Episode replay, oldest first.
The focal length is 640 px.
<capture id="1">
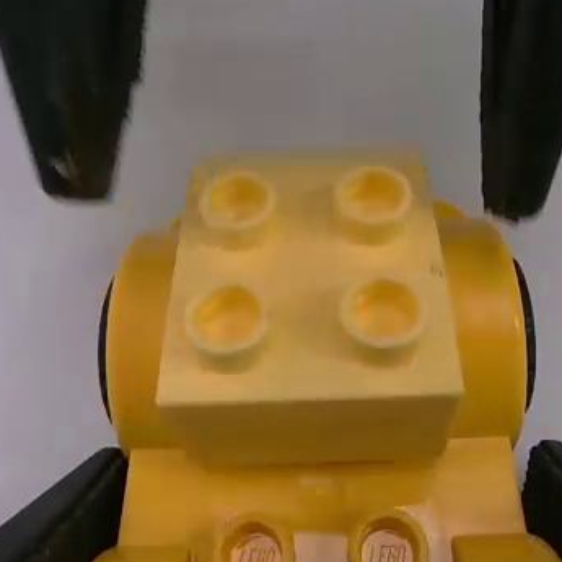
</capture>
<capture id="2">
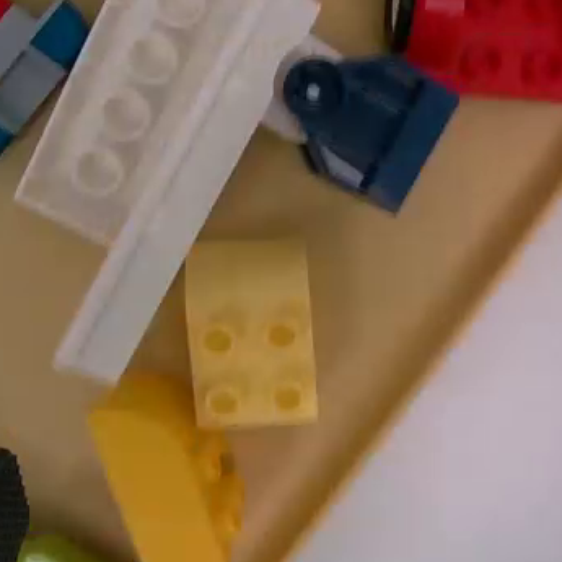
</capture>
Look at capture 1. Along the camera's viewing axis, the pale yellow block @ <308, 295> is 75 mm out.
